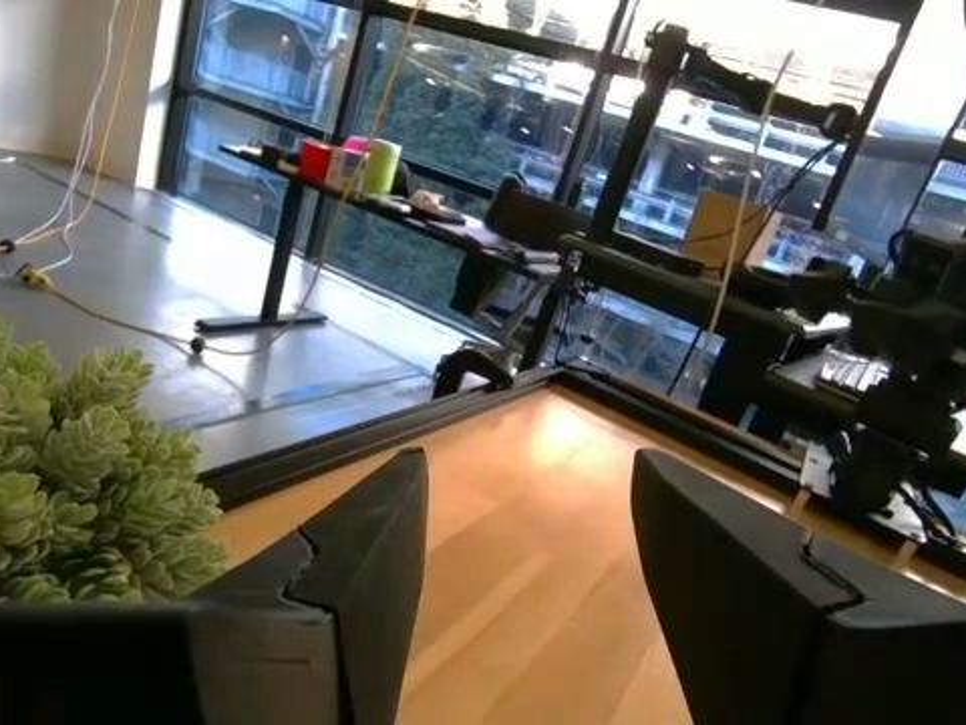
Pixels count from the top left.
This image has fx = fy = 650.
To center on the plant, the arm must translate left.
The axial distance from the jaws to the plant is 5.3 centimetres.
